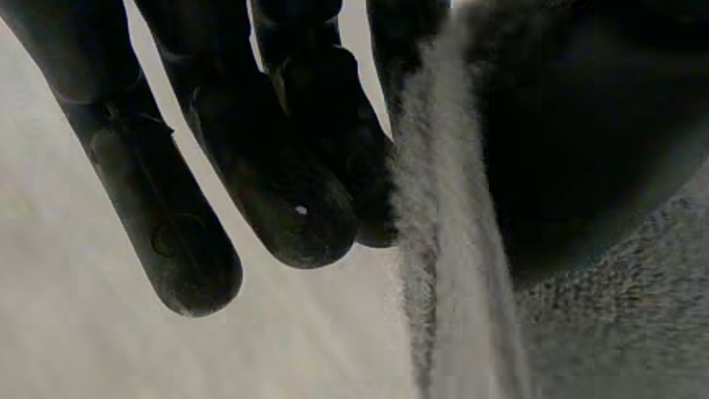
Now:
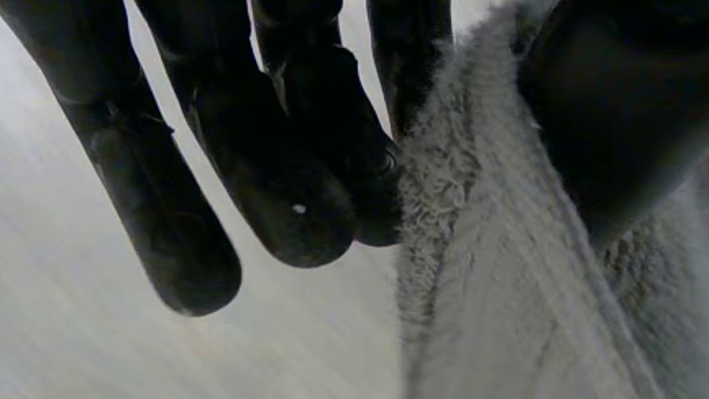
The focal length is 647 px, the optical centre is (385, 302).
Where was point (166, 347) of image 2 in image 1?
[45, 133]
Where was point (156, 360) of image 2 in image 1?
[36, 143]
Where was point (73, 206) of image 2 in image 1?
out of view
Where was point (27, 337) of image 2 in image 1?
out of view
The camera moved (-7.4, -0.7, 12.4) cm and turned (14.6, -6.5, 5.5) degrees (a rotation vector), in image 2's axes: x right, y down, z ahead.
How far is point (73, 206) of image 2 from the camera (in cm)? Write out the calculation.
In image 1: out of view, so can't triangulate
Estimated depth ~ 51.5 cm
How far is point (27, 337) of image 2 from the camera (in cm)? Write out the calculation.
In image 1: out of view, so can't triangulate
Estimated depth ~ 47.7 cm
